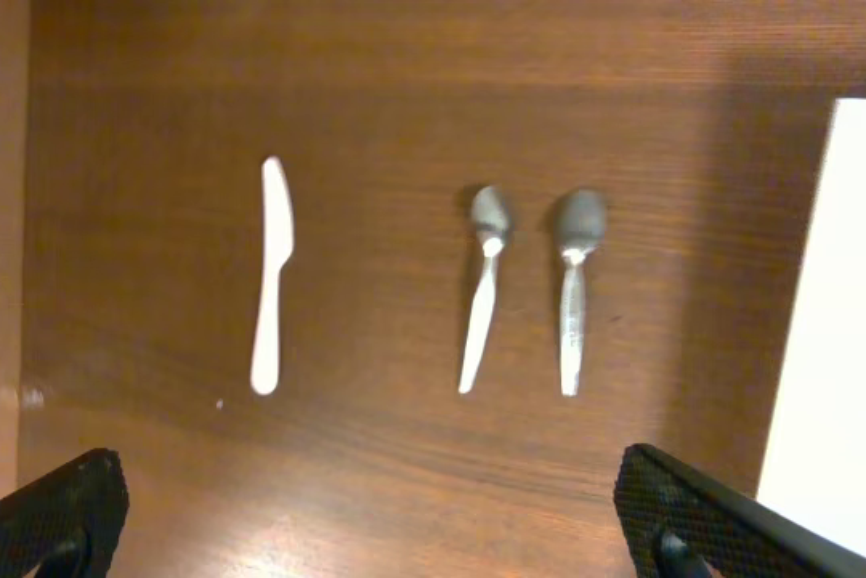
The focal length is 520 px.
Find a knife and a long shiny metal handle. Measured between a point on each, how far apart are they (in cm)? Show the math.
Knife: at (279, 232), depth ≈ 39.1 cm
Long shiny metal handle: at (481, 305), depth ≈ 35.0 cm
Gap in the image plane ≈ 15.3 cm
Depth gap = 39.1 - 35.0 = 4.1 cm
Total distance = √(gap in the image plane² + depth gap²) = √(15.3² + 4.1²) = 15.8 cm
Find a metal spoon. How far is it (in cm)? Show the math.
Location: (582, 214)
Edge pixels: (581, 190), (581, 363)
Size in the image = 363 - 190 = 173 px
Physical size ≈ 11.1 cm
Depth = focal length · physical size / size in the image = 520 · 11.1 / 173 = 33.4 cm
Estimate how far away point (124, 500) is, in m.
0.098
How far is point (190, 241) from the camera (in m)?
0.414
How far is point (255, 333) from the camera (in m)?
0.401
